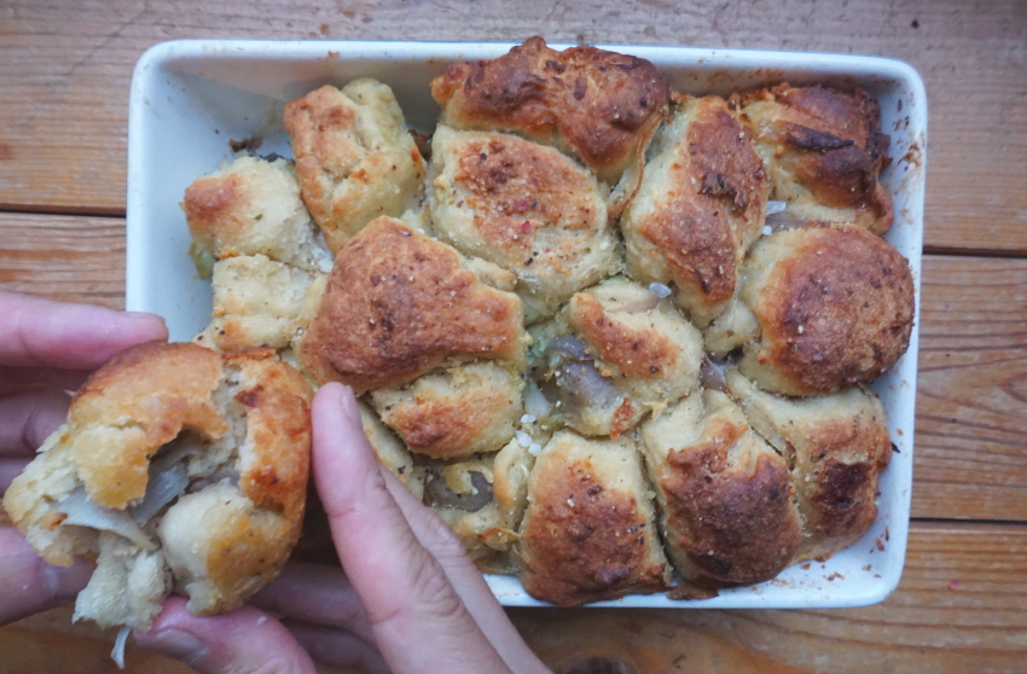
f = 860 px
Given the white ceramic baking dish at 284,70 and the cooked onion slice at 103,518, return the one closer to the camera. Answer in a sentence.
For the white ceramic baking dish at 284,70 versus the cooked onion slice at 103,518, closer to the camera is the cooked onion slice.
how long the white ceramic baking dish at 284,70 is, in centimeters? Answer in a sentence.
In the real world, the longest dimension of the white ceramic baking dish at 284,70 is about 32.1cm.
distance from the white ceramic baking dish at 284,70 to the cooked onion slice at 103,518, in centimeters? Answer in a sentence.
The white ceramic baking dish at 284,70 and the cooked onion slice at 103,518 sit about 17.6cm from each other.
